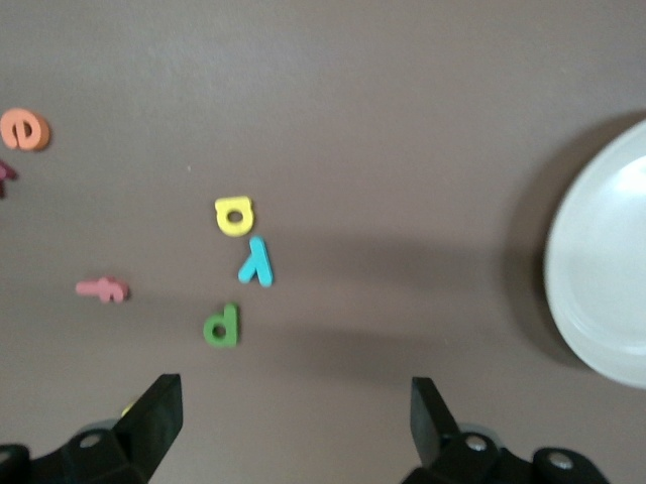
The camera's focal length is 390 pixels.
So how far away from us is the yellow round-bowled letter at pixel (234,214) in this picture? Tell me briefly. 0.275 m or so.
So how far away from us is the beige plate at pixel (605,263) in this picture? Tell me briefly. It's about 0.282 m away.
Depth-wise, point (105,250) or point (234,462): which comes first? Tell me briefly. Should be point (105,250).
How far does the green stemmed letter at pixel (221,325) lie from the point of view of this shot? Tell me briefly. Approximately 0.288 m.
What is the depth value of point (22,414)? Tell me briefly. Somewhere near 0.306 m.
